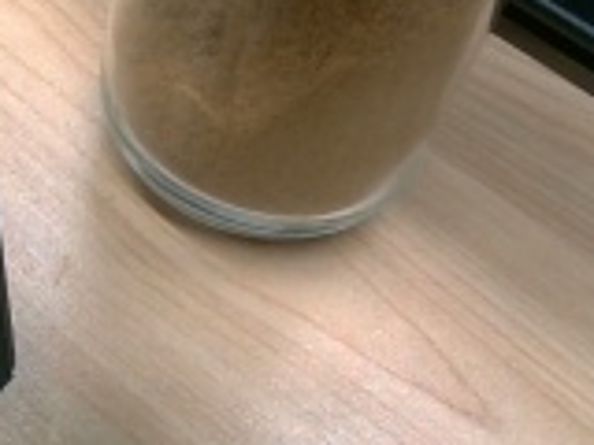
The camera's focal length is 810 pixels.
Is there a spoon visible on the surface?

No, there is not.

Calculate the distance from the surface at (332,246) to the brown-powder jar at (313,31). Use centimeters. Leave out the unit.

3.9

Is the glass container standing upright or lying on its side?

The glass container is standing upright.

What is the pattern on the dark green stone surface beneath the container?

The surface is not dark green stone; it is light brown with a wood-grain pattern.

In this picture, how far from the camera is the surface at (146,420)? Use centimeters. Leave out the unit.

9.0

